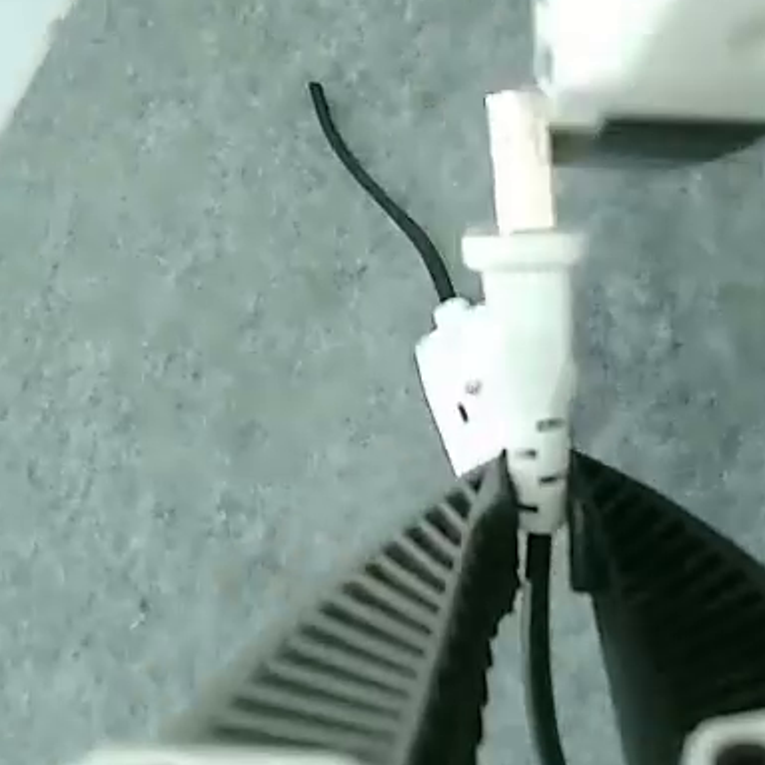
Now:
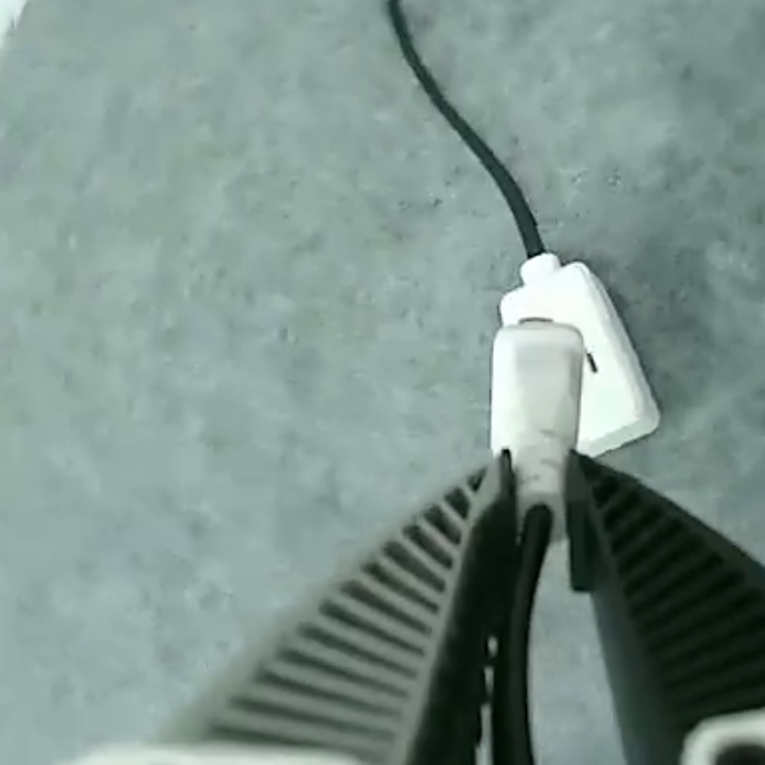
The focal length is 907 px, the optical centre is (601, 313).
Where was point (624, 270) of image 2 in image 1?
hidden
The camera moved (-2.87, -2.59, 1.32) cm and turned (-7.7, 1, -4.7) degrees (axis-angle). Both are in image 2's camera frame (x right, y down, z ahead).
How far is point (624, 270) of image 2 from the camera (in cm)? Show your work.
In image 1: hidden, so can't triangulate
Depth by eye ≈ 23.8 cm
